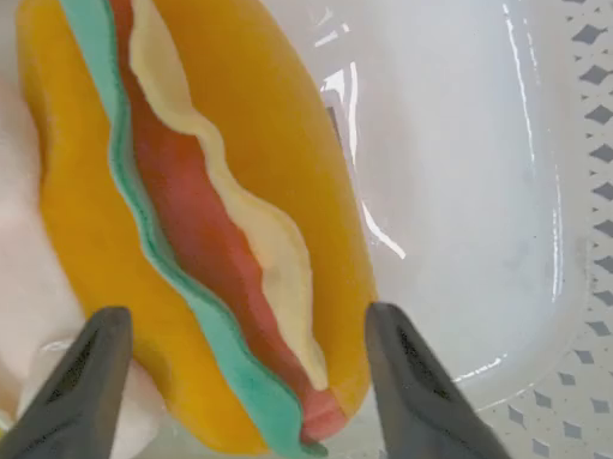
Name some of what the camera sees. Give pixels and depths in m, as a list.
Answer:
- plush laundry (206, 170): 0.122 m

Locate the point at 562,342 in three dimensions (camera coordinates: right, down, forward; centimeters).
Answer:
(9.2, 4.1, 21.6)

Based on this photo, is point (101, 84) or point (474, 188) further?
point (474, 188)

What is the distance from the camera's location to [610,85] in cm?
18.9

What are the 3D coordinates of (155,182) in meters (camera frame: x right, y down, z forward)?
(-0.032, -0.010, 0.123)

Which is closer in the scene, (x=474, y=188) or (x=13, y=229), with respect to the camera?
(x=13, y=229)

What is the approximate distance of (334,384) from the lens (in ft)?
0.433

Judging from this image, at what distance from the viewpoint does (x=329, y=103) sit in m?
0.207

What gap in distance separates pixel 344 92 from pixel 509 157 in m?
0.063

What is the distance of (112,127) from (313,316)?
59 mm

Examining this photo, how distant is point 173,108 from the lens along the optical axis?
12.0 cm

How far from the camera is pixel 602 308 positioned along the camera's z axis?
20.5 cm

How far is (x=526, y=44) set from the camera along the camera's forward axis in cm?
20.7

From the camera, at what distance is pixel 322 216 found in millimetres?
139

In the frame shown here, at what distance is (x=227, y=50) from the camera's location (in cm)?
13.5

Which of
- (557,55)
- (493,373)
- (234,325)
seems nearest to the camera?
(234,325)

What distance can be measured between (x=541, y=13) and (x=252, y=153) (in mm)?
125
